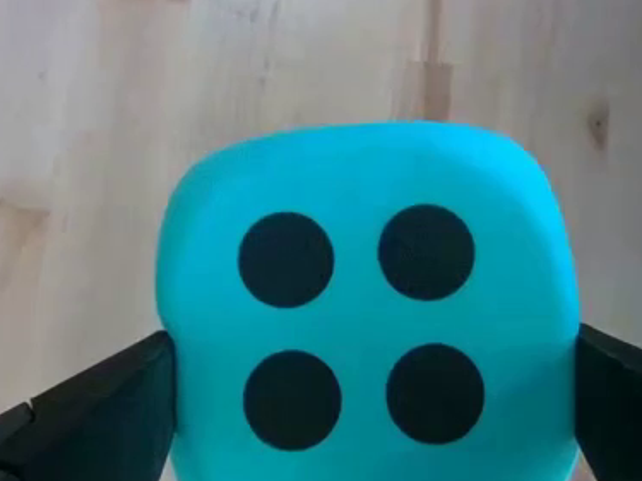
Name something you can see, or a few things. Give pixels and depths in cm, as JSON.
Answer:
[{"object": "teal die", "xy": [367, 370], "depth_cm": 9.8}]

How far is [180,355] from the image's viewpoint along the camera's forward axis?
0.328 feet

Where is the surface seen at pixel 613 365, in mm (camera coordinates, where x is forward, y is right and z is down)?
(87, 47, 20)

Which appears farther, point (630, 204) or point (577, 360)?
point (630, 204)

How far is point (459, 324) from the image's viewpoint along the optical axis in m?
0.098

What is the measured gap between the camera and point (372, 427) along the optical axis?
97 mm

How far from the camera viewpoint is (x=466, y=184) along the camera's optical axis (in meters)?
0.100

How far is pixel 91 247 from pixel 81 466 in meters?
0.164

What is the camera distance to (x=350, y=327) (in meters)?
0.099

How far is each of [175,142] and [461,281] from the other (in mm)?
159

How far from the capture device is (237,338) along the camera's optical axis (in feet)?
0.327

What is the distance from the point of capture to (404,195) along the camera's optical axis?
0.100 metres

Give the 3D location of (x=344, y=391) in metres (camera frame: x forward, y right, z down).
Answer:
(0.098, 0.004, 0.027)

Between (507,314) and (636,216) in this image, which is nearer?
(507,314)

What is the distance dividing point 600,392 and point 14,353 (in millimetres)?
206

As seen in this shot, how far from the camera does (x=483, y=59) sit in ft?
0.757
